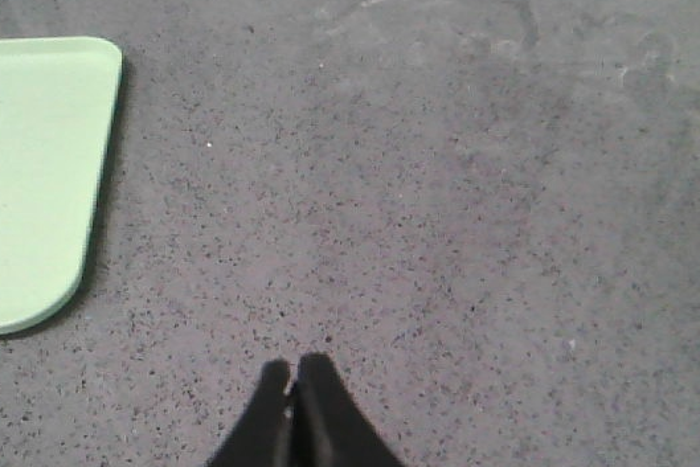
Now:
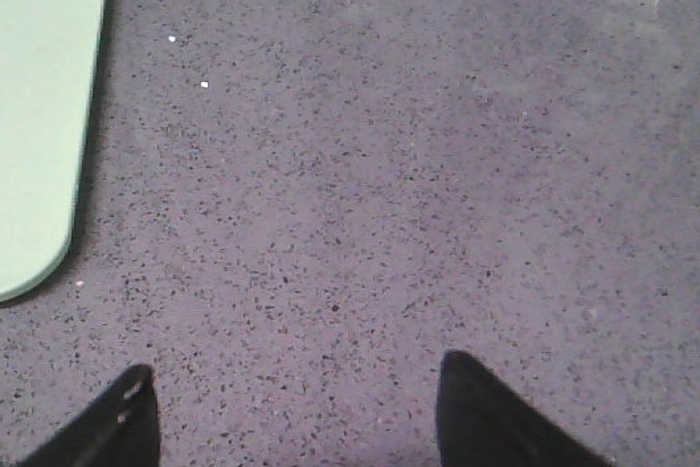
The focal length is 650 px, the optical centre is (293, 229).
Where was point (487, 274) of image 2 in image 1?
[471, 309]
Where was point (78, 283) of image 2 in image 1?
[87, 317]
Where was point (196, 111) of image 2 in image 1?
[201, 167]
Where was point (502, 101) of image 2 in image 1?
[482, 159]
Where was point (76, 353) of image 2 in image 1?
[82, 380]
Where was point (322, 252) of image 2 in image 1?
[316, 289]
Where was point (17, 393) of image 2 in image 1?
[25, 416]
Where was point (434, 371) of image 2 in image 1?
[423, 396]
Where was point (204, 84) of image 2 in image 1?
[209, 144]
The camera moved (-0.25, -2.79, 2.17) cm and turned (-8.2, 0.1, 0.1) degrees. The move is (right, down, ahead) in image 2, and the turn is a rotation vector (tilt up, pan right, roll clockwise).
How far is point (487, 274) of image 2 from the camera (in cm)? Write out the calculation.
In image 1: (471, 309)
Lens distortion: small
Corrected for the turn = (471, 309) rotated by (8.2, -0.1, -0.1) degrees = (469, 215)
Shift in y = 215 - 274 = -59 px
Pixels from centre = 215 - 229 = -14 px
Depth = (focal length · move down - pixels from centre · move ahead) / shift = (650 · (-2.79) - (-14) · 2.17) / (-59) = (-1813.5 - (-30.38)) / (-59) = -1783.12 / (-59) = 30.2 cm
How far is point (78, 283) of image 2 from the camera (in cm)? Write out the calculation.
In image 1: (87, 317)
Lens distortion: small
Corrected for the turn = (87, 317) rotated by (8.2, -0.1, -0.1) degrees = (88, 224)
Shift in y = 224 - 283 = -59 px
Pixels from centre = 224 - 229 = -5 px
Depth = (focal length · move down - pixels from centre · move ahead) / shift = (650 · (-2.79) - (-5) · 2.17) / (-59) = (-1813.5 - (-10.85)) / (-59) = -1802.65 / (-59) = 30.6 cm
